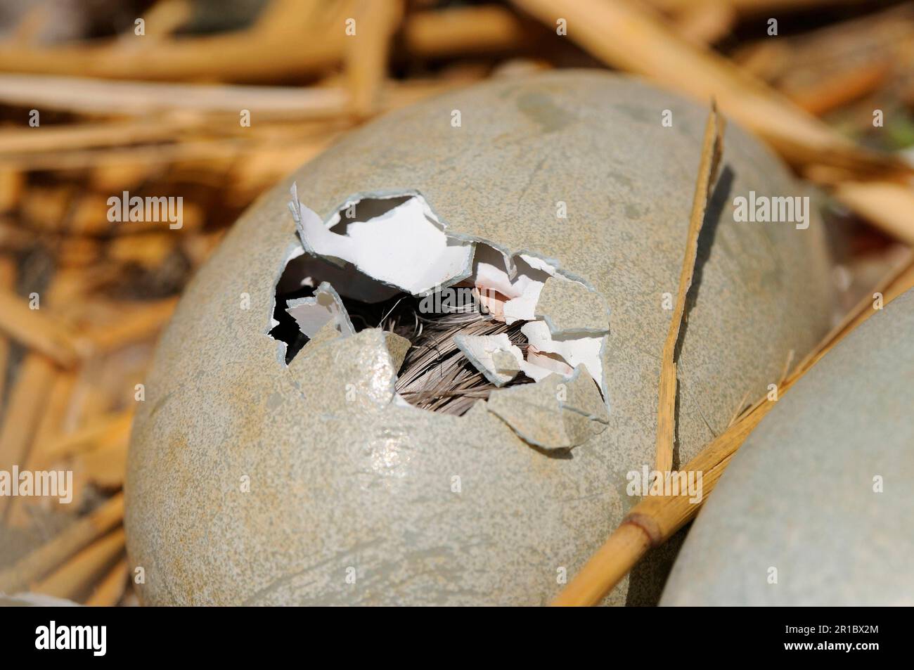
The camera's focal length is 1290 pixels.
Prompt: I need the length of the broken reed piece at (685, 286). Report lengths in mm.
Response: Roughly 48 mm

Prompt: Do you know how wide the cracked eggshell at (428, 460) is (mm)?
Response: Roughly 67 mm

